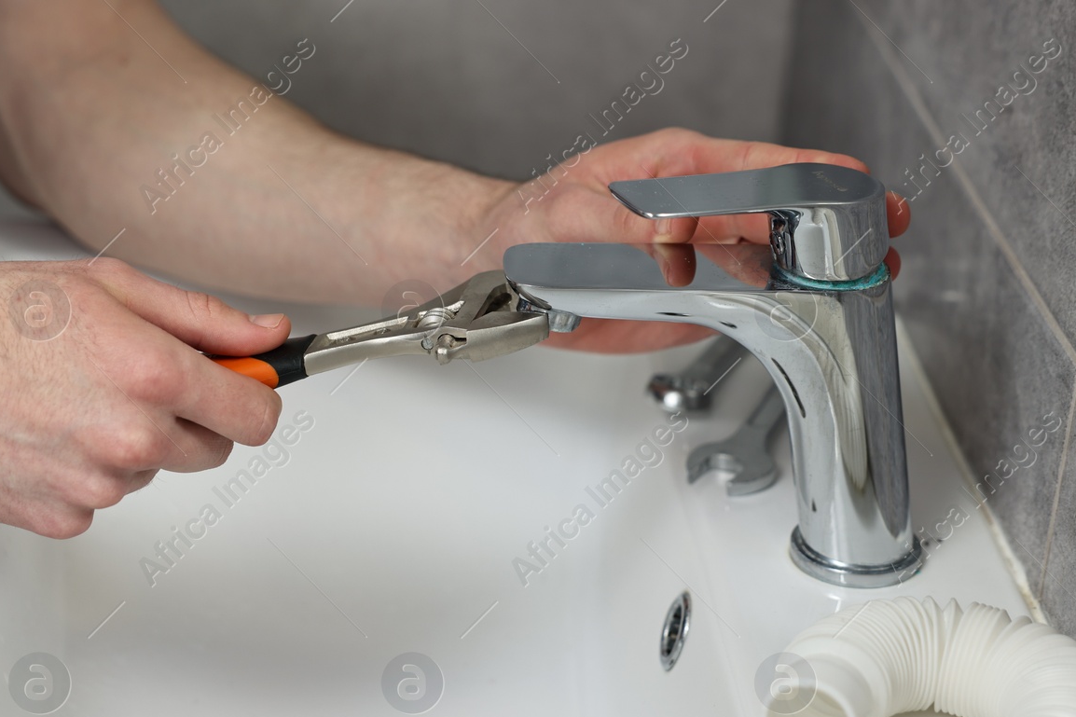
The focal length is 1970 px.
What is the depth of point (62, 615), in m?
0.816
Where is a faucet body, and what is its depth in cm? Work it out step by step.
Pixel: (785, 330)
Edges: (659, 181), (919, 566)
Span in the image = √((919 - 659)² + (566 - 181)²) = 465 px
True span ≈ 16.2 cm
Distance from the camera = focal length × true span / span in the image = 1970 × 16.2 / 465 = 68.6 cm
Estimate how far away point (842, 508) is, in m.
0.737
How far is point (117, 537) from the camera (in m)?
0.867
